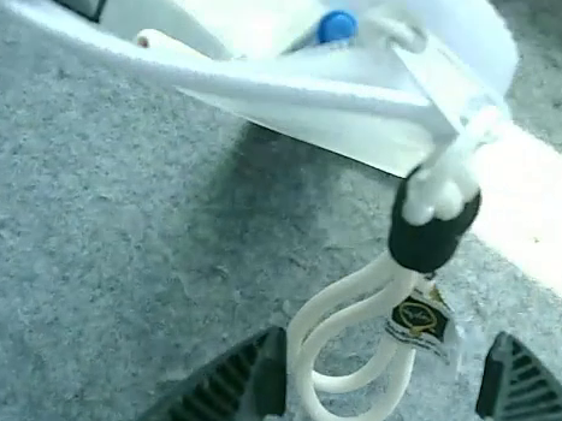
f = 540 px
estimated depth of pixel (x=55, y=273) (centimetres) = 27.1
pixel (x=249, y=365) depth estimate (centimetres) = 11.2
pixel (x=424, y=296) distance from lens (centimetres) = 14.5
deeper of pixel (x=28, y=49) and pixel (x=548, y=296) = pixel (x=28, y=49)
